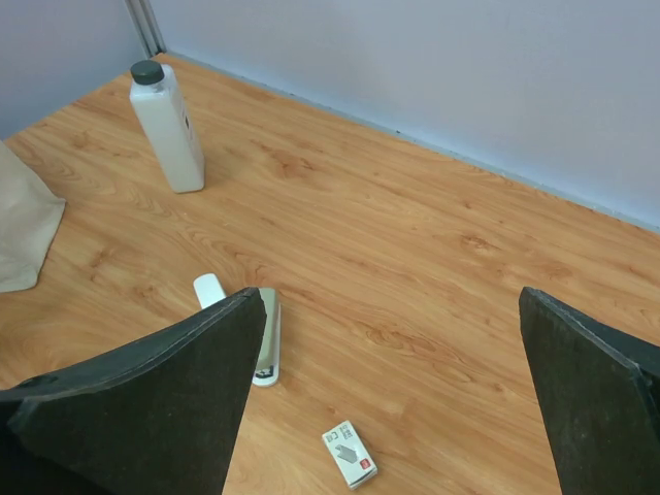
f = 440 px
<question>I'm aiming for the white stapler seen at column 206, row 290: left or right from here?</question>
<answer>I'm going with left.</answer>
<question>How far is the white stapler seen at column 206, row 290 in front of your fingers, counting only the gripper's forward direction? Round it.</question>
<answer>0.20 meters along the approach axis.</answer>
